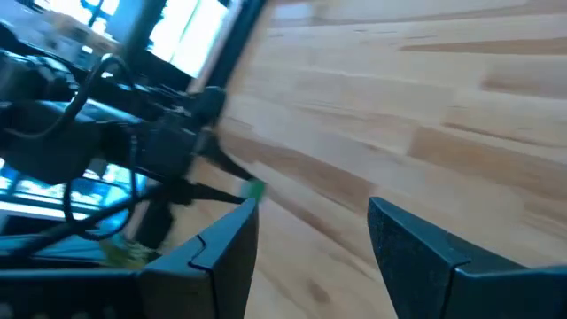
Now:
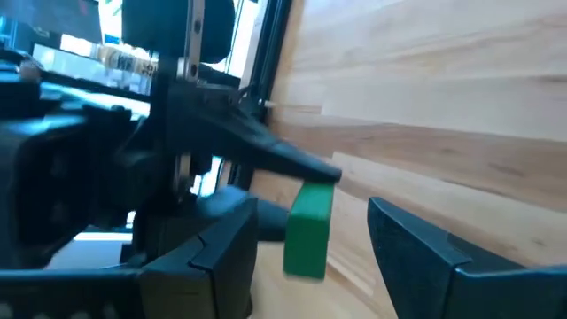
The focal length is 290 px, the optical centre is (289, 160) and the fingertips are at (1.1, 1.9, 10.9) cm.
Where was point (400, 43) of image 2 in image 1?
[311, 99]
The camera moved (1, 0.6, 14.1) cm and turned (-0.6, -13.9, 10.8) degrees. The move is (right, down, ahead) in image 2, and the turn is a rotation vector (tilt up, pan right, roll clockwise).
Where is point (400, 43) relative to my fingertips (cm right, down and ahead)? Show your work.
In image 1: (311, 99)
Lens distortion: small
With the camera's turn undone = (311, 99) rotated by (0.6, 13.9, -10.8) degrees = (371, 83)
Disparity in y = 83 − 43 = 40 px
Pixels from centre = 83 − 160 = -77 px
Depth = (focal length × move down − pixels from centre × move ahead) / disparity = (290 × 0.6 − (-77) × 14.1) / 40 = (174 − (-1085.7)) / 40 = 1259.7 / 40 = 31.5 cm
Right of the camera = (x − centre x) × depth / focal length = (400 − 289) × 31.5 / 290 = 12.1 cm
Down from the camera = (y − centre y) × depth / focal length = (43 − 160) × 31.5 / 290 = -12.7 cm
From the fingertips = (right, down, depth) − fingertips = (12.1, -12.7, 31.5) − (1.1, 1.9, 10.9) = (11.0, -14.6, 20.6) cm
Between the fingers? no
